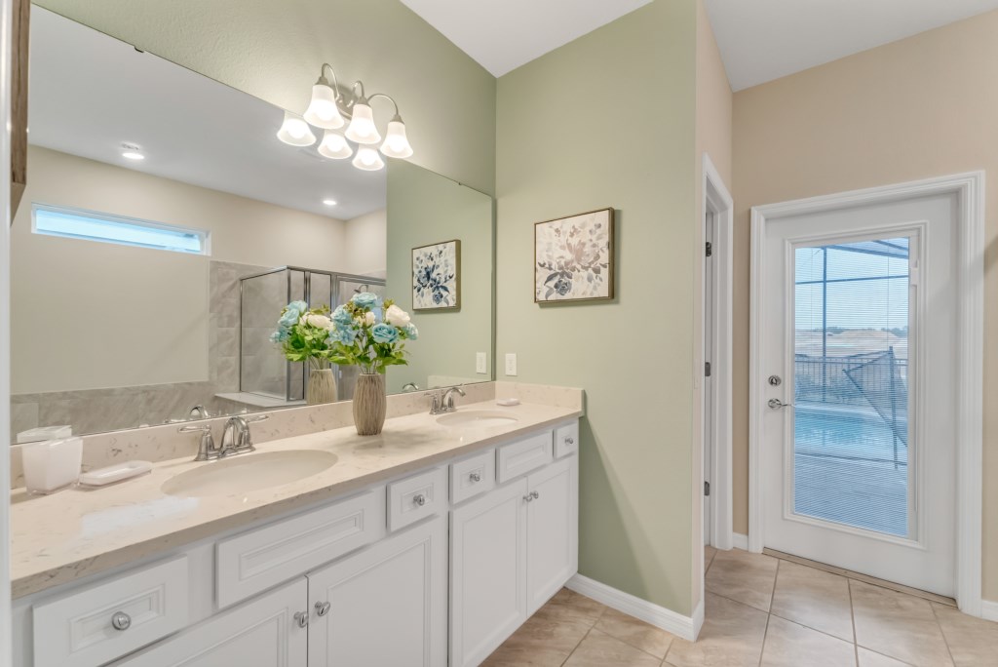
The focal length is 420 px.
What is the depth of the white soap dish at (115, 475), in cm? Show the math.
Edges: (78, 483), (152, 464)
Real size ≈ 18.2 cm
Apparent size = √((152 - 78)² + (483 - 464)²) = 76 px
Distance from the camera = focal length · real size / apparent size = 420 · 18.2 / 76 = 100.6 cm
